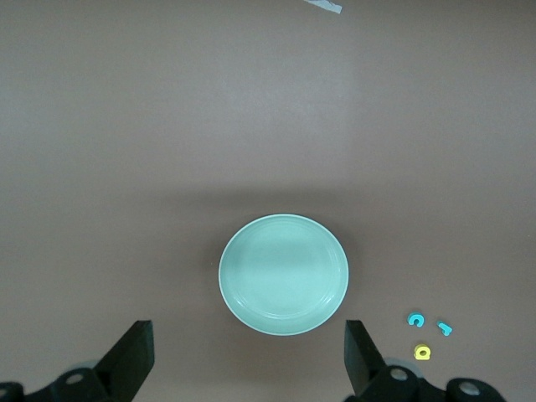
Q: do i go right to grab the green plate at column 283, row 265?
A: Yes
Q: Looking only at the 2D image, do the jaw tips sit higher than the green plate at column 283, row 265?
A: No
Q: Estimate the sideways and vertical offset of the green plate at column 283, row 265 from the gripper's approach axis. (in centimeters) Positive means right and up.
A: 3.0, -6.5
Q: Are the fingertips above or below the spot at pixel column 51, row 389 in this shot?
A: Above
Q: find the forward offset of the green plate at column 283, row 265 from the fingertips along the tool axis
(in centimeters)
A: 34.5
